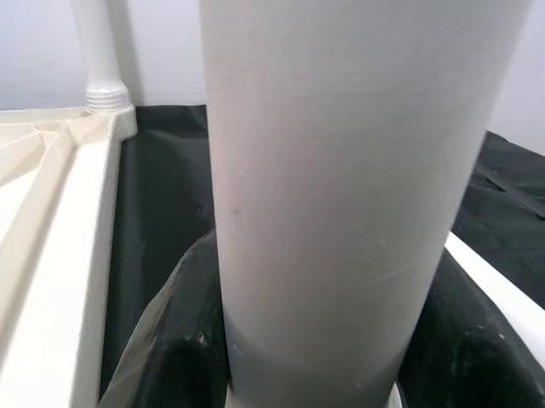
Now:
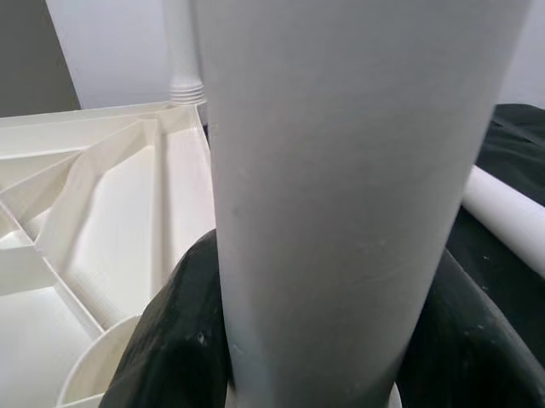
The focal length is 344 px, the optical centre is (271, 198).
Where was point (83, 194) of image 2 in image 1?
out of view
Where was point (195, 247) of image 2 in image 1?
on the gripper
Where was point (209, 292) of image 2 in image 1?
on the gripper
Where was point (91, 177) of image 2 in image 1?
out of view
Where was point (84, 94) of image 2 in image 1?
out of view
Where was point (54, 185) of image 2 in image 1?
out of view
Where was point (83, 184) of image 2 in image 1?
out of view
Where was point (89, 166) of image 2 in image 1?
out of view
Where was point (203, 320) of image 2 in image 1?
on the gripper
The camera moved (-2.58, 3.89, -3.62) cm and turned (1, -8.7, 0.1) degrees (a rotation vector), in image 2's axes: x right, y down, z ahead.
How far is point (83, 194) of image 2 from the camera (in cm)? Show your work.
Same point in image 1: out of view, so can't triangulate
Depth ~ 29.8 cm
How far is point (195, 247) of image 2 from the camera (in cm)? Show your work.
Same point in image 1: it moves with the camera, so can't triangulate
Depth ~ 6.9 cm
